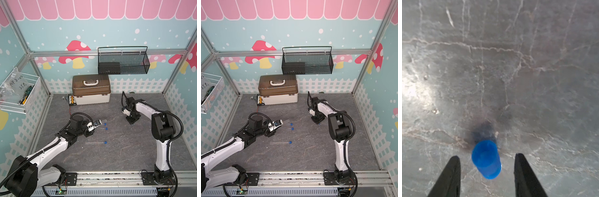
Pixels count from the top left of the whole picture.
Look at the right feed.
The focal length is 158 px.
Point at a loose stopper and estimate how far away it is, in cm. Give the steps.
Position in the image: (486, 163)
Edges: (473, 163), (499, 156)
Span in pixels = √((499 - 473)² + (163 - 156)²) = 27 px
Real span ≈ 1.7 cm
Depth = focal length × real span / span in pixels = 158 × 1.7 / 27 = 9.9 cm
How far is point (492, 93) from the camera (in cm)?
9.0
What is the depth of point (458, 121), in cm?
9.6
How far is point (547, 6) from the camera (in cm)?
7.3
